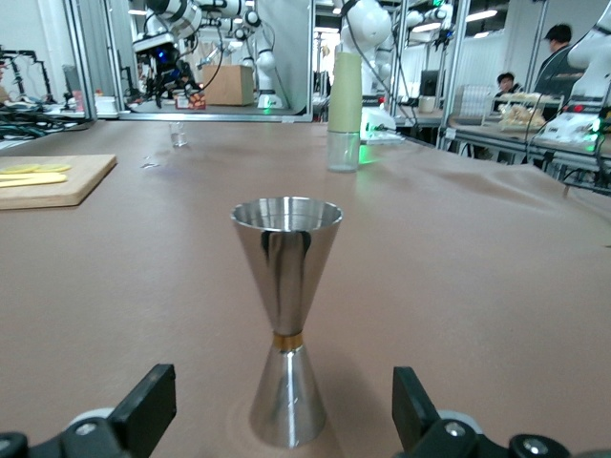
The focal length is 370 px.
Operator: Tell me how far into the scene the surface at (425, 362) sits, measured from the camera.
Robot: 24.3 centimeters.
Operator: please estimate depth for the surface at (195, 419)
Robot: 19.5 centimeters.
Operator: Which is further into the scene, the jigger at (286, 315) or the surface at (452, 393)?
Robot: The surface at (452, 393).
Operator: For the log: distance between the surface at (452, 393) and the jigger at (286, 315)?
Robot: 12.0 centimeters.
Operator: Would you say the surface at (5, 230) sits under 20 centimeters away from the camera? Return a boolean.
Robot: False
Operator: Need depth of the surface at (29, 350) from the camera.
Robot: 23.9 centimeters.
